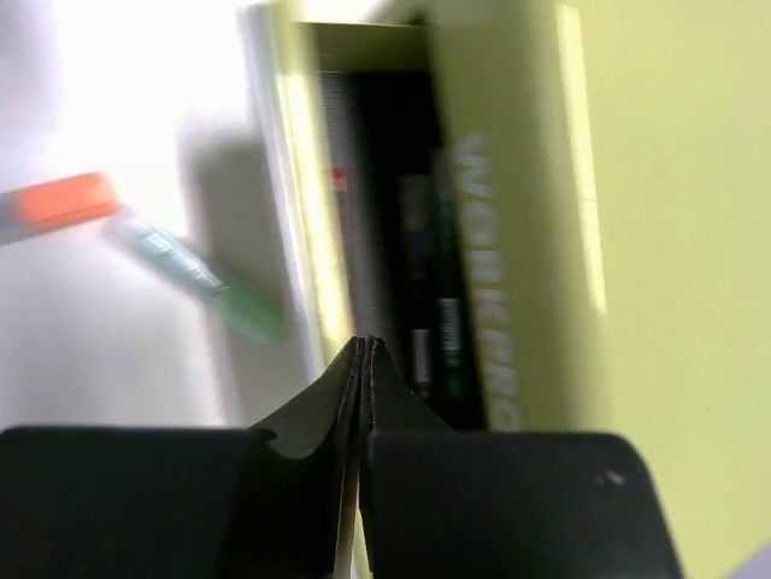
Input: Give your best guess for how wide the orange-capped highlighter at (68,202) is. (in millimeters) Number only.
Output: 24
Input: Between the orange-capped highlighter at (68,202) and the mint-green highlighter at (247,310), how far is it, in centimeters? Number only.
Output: 11.2
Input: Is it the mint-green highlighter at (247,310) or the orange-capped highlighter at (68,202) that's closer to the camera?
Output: orange-capped highlighter
